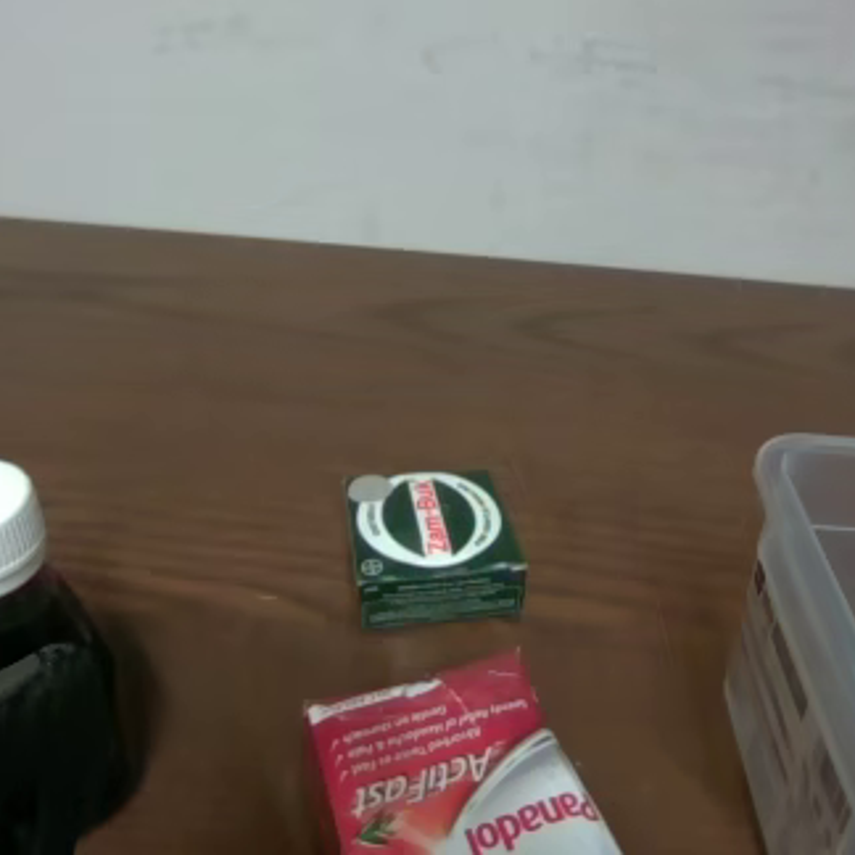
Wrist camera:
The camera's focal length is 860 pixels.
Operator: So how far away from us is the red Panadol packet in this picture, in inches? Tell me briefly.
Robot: Approximately 9.2 inches.
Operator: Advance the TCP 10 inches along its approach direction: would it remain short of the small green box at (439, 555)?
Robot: Nope
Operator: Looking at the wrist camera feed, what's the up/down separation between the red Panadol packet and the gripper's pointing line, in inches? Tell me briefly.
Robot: You need 5.0 inches down.
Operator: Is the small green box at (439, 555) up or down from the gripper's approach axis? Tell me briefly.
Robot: Go down.
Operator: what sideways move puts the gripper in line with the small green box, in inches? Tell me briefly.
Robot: Close to 0.8 inches to the left.
